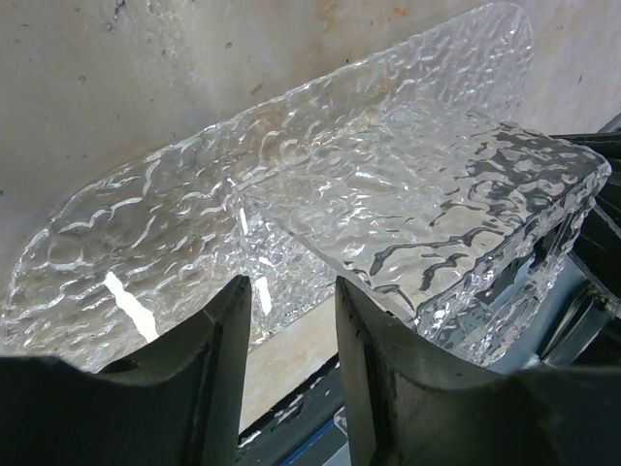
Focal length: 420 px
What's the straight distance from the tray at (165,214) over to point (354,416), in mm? roughly 88 millimeters
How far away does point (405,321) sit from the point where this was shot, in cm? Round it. Close to 11 centimeters.
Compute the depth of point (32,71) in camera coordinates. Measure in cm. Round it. I'd say 10 centimeters.
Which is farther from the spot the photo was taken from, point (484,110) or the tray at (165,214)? Looks like point (484,110).
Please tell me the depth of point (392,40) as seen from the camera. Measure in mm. Point (392,40) sits about 173 millimeters away.
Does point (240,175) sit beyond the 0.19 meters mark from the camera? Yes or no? no
